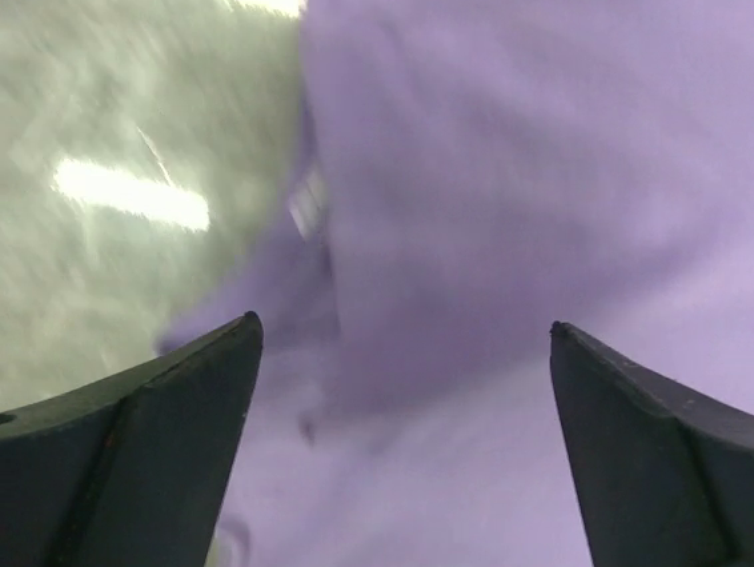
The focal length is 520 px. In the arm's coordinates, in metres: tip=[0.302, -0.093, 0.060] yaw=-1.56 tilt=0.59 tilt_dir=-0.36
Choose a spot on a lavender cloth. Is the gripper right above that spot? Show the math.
Lavender cloth: pixel (596, 138)
Spot straight below the gripper: (378, 274)
Gap right in the image: about 0.083 m
Gap up in the image: about 0.049 m
Image right, in the arm's axes = (cos(yaw), sin(yaw)) = (cos(-1.56), sin(-1.56)) = (0.011, -1.000)
Image up, in the arm's axes = (-sin(yaw), cos(yaw)) = (1.000, 0.011)
Move = gap right * image right + gap up * image up = 0.083 * (0.011, -1.000) + 0.049 * (1.000, 0.011) = (0.050, -0.082) m
Goal = tip + move = (0.302, -0.093) + (0.050, -0.082) = (0.352, -0.175) m
Length of the move = sqrt(0.050^2 + (-0.082)^2) = 0.096 m
Lined up (within 0.02 m)? 0.096 >= 0.02, so no
